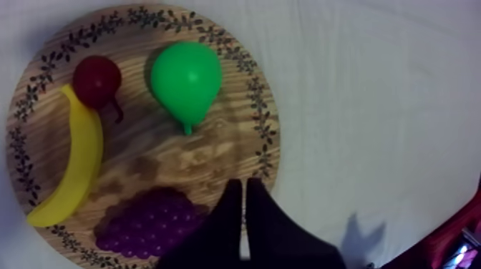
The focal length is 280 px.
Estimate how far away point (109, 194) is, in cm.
28.6
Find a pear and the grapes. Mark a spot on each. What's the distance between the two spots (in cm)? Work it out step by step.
Pear: pixel (187, 77), depth ~ 24.0 cm
Grapes: pixel (147, 221), depth ~ 26.6 cm
Gap across the image ~ 14.9 cm
Depth gap = 26.6 - 24.0 = 2.6 cm
Distance = sqrt(gap across the image**2 + depth gap**2) = sqrt(14.9**2 + 2.6**2) = 15.1 cm
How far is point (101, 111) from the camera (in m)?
0.269
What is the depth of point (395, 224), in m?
0.485
